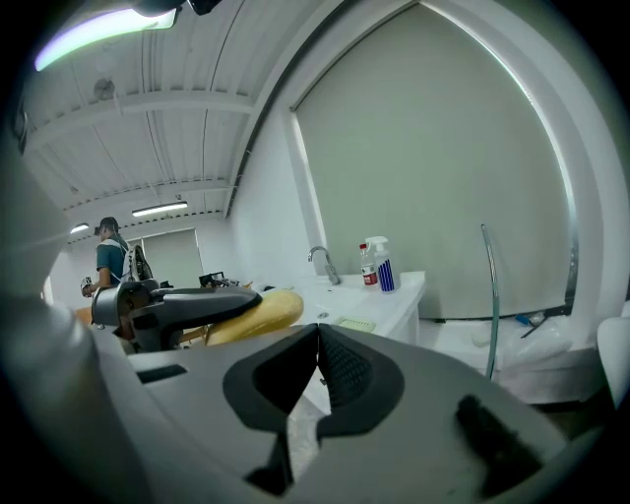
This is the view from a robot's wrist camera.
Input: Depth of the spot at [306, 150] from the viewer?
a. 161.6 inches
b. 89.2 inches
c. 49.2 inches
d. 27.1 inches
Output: c. 49.2 inches
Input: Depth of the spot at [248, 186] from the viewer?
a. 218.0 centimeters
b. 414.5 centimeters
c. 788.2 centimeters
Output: a. 218.0 centimeters
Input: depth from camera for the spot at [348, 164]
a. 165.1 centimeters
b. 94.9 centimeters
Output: b. 94.9 centimeters
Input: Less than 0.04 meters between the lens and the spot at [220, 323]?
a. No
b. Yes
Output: a. No
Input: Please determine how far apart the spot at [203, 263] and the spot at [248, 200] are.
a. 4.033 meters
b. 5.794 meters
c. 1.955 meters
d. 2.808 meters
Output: d. 2.808 meters
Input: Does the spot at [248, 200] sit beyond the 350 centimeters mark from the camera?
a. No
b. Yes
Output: a. No
